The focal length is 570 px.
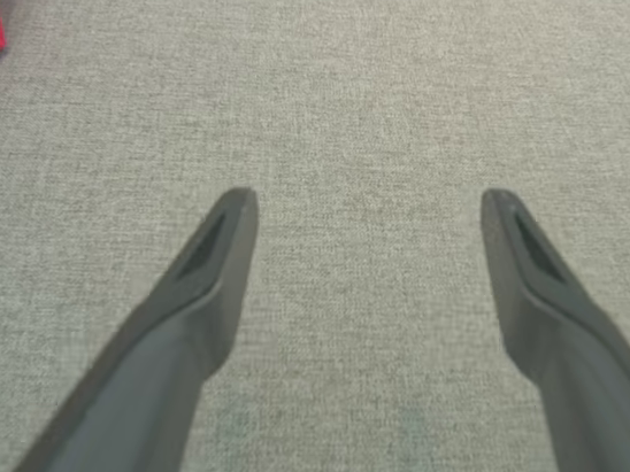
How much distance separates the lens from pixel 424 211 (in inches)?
7.13

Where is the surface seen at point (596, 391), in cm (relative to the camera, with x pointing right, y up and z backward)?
(3.6, -2.0, -7.1)

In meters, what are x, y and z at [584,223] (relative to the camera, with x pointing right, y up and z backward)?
(0.091, 0.004, -0.184)

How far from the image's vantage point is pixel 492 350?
16.0 cm

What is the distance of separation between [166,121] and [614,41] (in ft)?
0.669

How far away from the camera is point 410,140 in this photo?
19.8 centimetres

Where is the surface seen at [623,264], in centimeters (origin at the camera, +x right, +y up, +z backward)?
(9.9, -0.9, -17.6)

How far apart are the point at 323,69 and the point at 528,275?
5.95 inches

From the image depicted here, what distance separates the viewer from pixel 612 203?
189 mm

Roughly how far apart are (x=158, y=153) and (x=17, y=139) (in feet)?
0.149

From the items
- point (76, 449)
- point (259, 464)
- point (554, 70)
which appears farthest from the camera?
point (554, 70)

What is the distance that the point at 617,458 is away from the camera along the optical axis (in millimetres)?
65

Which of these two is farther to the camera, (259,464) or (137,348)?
(259,464)

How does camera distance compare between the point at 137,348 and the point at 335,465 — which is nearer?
the point at 137,348

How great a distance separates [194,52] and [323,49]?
0.167 feet

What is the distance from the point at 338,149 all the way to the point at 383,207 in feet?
0.090

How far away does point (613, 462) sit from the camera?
0.214ft

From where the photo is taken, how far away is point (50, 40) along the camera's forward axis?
214 millimetres

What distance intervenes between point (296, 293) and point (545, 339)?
0.091 meters

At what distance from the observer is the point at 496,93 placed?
216mm

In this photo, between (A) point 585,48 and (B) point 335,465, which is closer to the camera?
(B) point 335,465

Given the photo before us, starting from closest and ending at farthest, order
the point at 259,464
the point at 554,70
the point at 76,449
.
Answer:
the point at 76,449 → the point at 259,464 → the point at 554,70

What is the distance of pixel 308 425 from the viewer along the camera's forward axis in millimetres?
147
